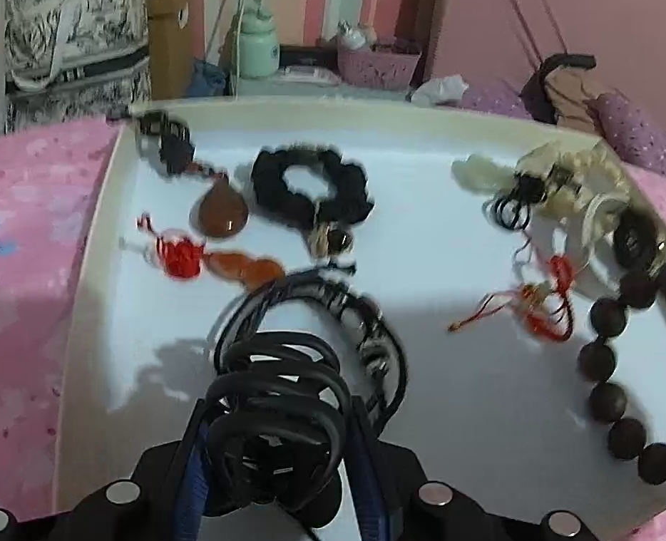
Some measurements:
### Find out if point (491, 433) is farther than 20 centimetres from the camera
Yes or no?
No.

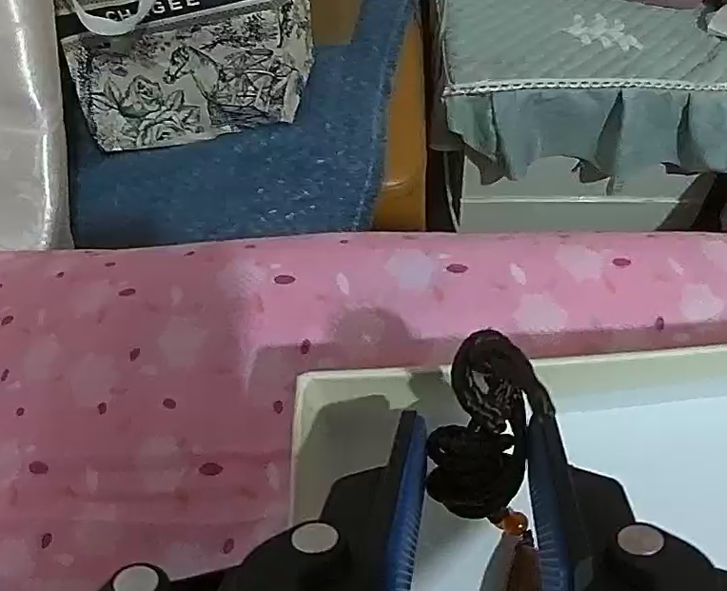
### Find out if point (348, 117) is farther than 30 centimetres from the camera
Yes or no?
Yes.

